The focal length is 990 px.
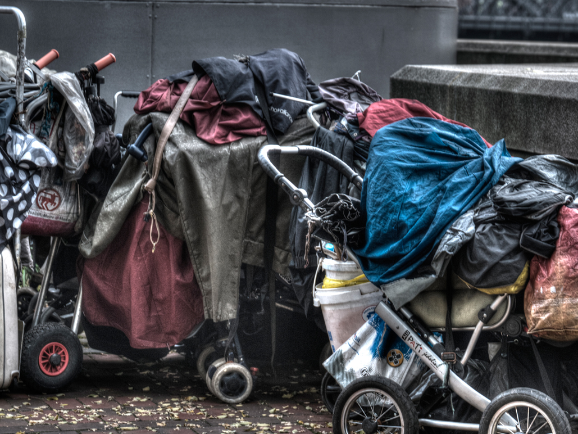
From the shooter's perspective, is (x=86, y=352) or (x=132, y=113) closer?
(x=86, y=352)

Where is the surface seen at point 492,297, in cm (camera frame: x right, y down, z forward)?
(87, 34, 423)

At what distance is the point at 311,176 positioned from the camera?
530 centimetres

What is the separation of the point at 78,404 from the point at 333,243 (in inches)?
66.9

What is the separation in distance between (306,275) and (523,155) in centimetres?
143

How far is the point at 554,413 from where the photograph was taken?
12.9 feet

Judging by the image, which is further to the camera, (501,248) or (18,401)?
(18,401)

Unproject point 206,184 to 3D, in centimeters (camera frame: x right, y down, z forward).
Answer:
(-44, -17, 525)

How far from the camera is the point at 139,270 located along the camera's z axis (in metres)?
5.38

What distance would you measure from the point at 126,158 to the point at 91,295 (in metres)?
0.81

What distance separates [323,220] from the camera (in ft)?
14.6

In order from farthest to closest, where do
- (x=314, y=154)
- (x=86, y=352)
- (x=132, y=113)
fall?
(x=132, y=113) > (x=86, y=352) > (x=314, y=154)

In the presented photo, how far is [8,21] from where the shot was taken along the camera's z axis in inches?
298

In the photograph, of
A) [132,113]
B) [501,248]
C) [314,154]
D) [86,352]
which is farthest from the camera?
[132,113]

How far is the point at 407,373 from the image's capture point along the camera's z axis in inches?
181

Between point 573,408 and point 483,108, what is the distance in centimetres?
225

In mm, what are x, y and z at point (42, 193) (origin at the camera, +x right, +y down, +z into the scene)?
(-1350, -131, 5365)

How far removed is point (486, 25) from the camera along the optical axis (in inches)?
1283

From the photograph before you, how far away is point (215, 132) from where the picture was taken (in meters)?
5.26

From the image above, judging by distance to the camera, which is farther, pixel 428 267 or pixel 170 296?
pixel 170 296

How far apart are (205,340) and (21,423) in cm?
125

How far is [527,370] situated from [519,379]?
0.19 feet

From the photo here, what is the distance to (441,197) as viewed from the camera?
436 centimetres
